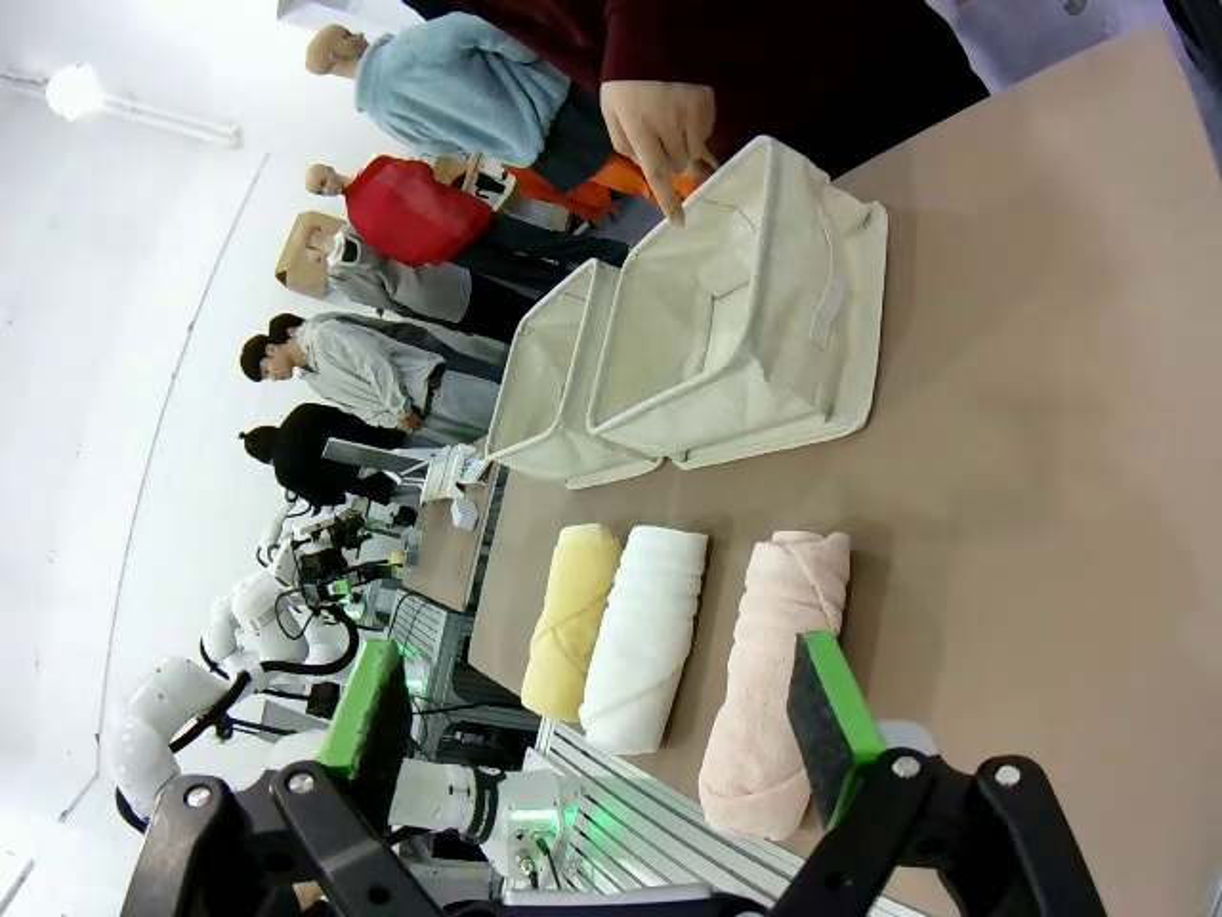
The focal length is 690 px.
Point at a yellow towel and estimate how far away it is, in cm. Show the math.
Pixel: (583, 558)
Edges: (544, 716), (594, 523)
Size in pixels = sqrt((594 - 544)**2 + (716 - 523)**2) = 199 px
Physical size ~ 22.5 cm
Depth = focal length * physical size / size in pixels = 690 * 22.5 / 199 = 78.0 cm
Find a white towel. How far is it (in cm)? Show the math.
Pixel: (642, 648)
Edges: (613, 751), (674, 532)
Size in pixels = sqrt((674 - 613)**2 + (751 - 532)**2) = 227 px
Physical size ~ 20.7 cm
Depth = focal length * physical size / size in pixels = 690 * 20.7 / 227 = 62.9 cm
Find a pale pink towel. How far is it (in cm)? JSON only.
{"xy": [753, 778], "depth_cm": 41.5}
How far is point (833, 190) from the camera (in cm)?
53.0
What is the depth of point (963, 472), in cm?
41.9
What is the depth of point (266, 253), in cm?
504.7
